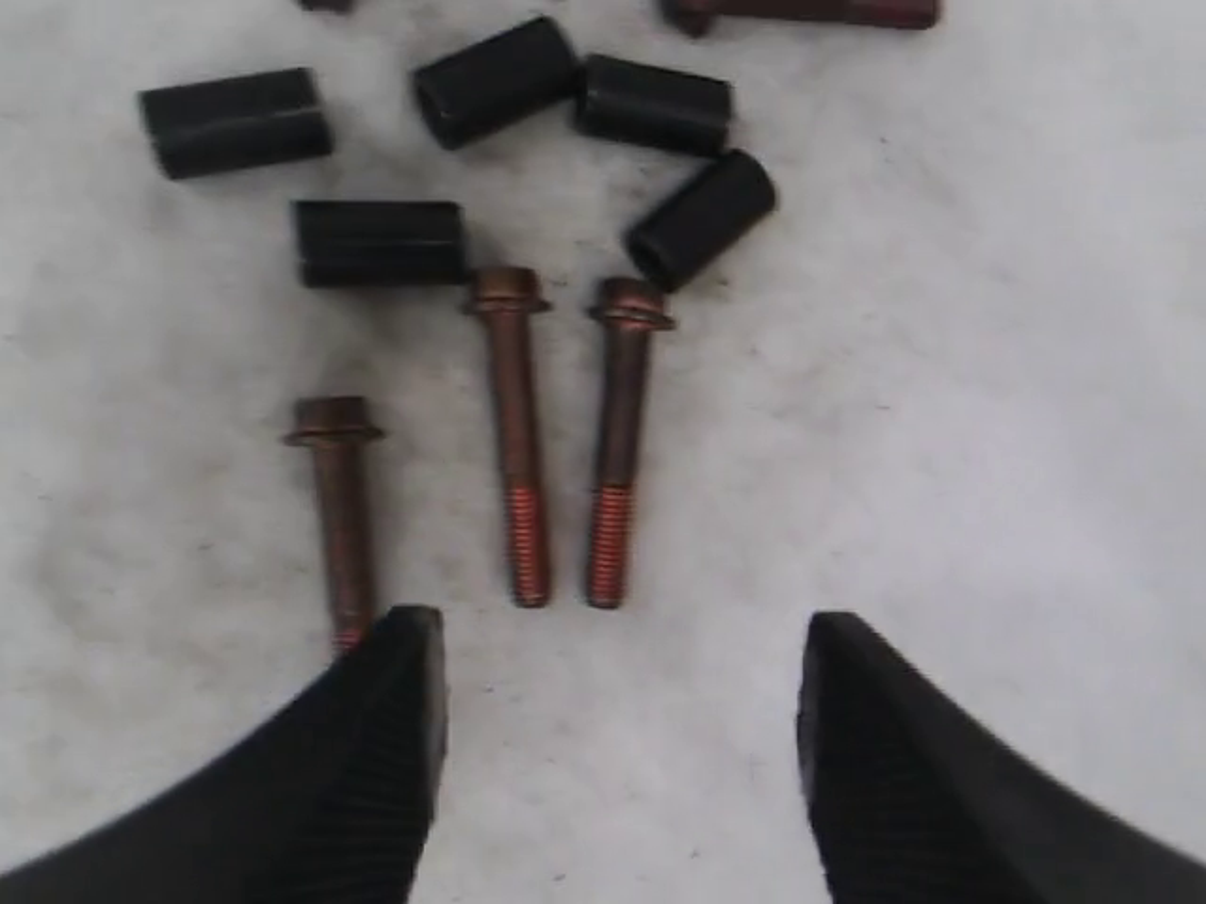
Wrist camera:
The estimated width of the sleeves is 17 millimetres.
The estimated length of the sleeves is 33 millimetres.
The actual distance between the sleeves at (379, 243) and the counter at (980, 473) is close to 160 millimetres.
